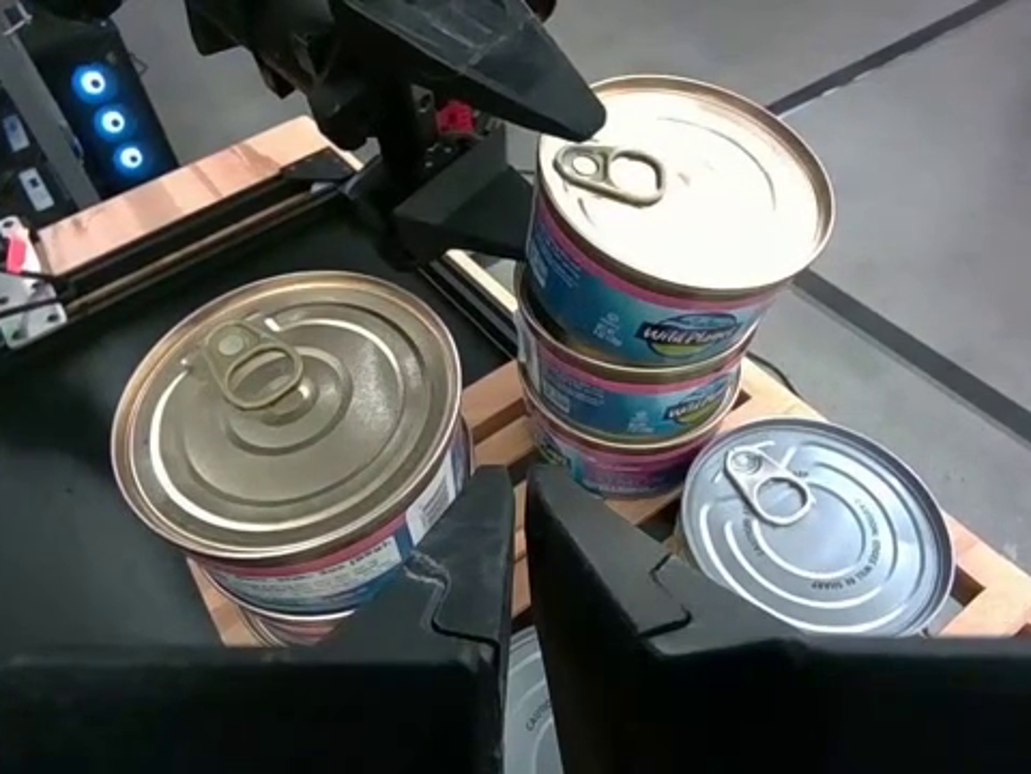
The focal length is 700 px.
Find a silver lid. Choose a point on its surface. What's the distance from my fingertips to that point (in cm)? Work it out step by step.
Where the fingertips would meet: at (531, 502), depth ~ 10.9 cm
Silver lid: at (291, 409), depth ~ 17.0 cm
Ahead = object depth - fingertip depth = 17.0 - 10.9 = 6.1 cm
Right of the fingertips ~ -5.3 cm
Down from the fingertips ~ -1.2 cm
Straight-line distance = sqrt(ahead**2 + right**2 + down**2) = sqrt(6.1**2 + (-5.3)**2 + (-1.2)**2) = 8.2 cm
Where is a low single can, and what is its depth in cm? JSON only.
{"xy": [815, 527], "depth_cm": 23.4}
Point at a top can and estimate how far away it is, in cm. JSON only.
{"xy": [679, 205], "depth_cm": 19.2}
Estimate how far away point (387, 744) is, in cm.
3.5
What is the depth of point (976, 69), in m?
2.416
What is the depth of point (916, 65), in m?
2.470
